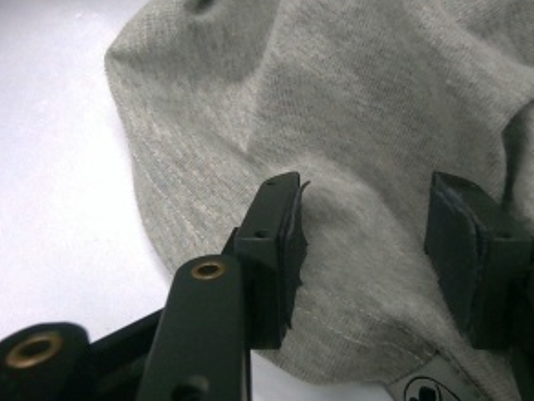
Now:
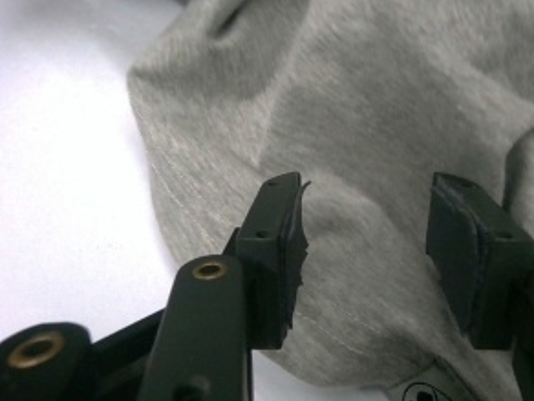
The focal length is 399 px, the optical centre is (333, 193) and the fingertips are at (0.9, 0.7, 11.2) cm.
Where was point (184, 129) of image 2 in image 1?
[167, 113]
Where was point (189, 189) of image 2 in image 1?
[172, 178]
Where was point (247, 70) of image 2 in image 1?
[233, 49]
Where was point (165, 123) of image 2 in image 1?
[146, 108]
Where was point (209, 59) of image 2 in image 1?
[190, 36]
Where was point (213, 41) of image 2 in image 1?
[192, 15]
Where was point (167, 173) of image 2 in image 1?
[148, 161]
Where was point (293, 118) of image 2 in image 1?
[279, 98]
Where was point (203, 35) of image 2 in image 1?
[182, 9]
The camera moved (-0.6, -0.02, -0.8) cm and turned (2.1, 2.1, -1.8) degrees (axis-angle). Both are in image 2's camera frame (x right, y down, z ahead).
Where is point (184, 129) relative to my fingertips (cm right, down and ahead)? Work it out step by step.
Match in image 1: (167, 113)
Lens distortion: small
With the camera's turn undone = (167, 113) rotated by (-2.1, -2.1, 1.8) degrees = (153, 122)
Disparity in x = 153 - 184 = -31 px
Pixels from centre = 153 - 333 = -180 px
Depth = (focal length * move right - pixels from centre * move ahead) / disparity = (399 * (-0.6) - (-180) * (-0.8)) / (-31) = (-239.4 - 144) / (-31) = -383.4 / (-31) = 12.4 cm
Right of the camera = (x - centre x) * depth / focal length = (184 - 333) * 12.4 / 399 = -4.6 cm
Down from the camera = (y - centre y) * depth / focal length = (129 - 193) * 12.4 / 399 = -2.0 cm
Offset = (right, down, depth) - fingertips = (-4.6, -2.0, 12.4) - (0.9, 0.7, 11.2) = (-5.5, -2.7, 1.2) cm
Between the fingers? no
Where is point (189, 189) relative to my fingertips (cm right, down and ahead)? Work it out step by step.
Match in image 1: (172, 178)
Lens distortion: small
With the camera's turn undone = (172, 178) rotated by (-2.1, -2.1, 1.8) degrees = (155, 187)
Disparity in x = 155 - 189 = -34 px
Pixels from centre = 155 - 333 = -178 px
Depth = (focal length * move right - pixels from centre * move ahead) / disparity = (399 * (-0.6) - (-178) * (-0.8)) / (-34) = (-239.4 - 142.4) / (-34) = -381.8 / (-34) = 11.2 cm
Right of the camera = (x - centre x) * depth / focal length = (189 - 333) * 11.2 / 399 = -4.0 cm
Down from the camera = (y - centre y) * depth / focal length = (189 - 193) * 11.2 / 399 = -0.1 cm
Offset = (right, down, depth) - fingertips = (-4.0, -0.1, 11.2) - (0.9, 0.7, 11.2) = (-4.9, -0.8, 0.0) cm
Between the fingers? maybe
